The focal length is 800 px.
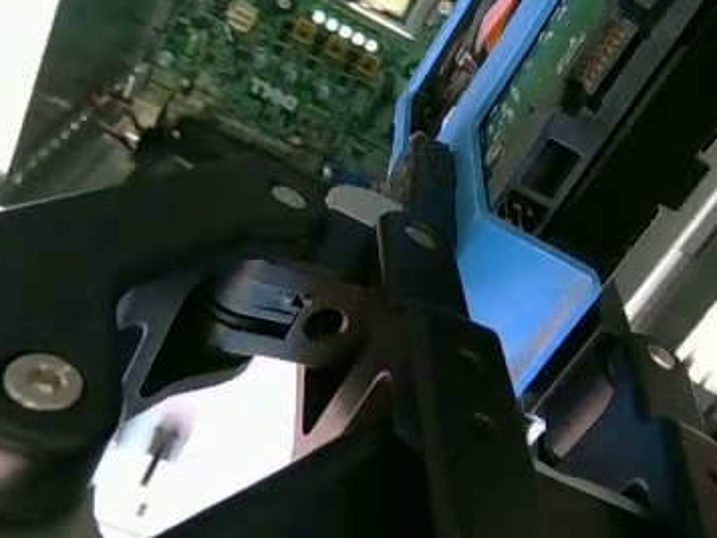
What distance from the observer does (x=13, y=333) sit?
2.94 inches

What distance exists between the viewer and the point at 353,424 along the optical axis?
99 millimetres

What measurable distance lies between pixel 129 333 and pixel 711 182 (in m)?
0.248

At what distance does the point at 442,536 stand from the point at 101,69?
0.353 m

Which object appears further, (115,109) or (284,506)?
(115,109)

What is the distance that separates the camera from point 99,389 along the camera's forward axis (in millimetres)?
73

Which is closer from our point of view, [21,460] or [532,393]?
[21,460]

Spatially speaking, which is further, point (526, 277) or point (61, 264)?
point (526, 277)

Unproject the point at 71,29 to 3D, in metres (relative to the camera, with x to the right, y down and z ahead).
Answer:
(-0.104, -0.088, 0.303)

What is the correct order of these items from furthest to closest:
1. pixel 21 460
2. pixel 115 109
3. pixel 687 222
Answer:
pixel 115 109, pixel 687 222, pixel 21 460

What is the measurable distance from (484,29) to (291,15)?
9.05 inches

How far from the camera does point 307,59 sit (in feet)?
1.379

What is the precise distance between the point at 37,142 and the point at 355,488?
0.290 meters

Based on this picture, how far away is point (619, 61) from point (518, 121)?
23 millimetres

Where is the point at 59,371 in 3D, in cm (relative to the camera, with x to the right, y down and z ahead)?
(-2.6, 0.9, 7.3)

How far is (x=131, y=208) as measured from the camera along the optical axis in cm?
9.7

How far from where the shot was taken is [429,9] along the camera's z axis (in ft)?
1.311

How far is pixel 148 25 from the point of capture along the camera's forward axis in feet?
1.374

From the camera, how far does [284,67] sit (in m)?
0.422

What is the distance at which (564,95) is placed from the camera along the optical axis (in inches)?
5.15

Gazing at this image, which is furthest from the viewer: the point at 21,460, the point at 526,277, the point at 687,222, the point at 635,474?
the point at 687,222

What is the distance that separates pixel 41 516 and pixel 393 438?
0.034 meters

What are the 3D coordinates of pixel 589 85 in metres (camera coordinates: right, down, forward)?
(0.038, -0.030, 0.130)
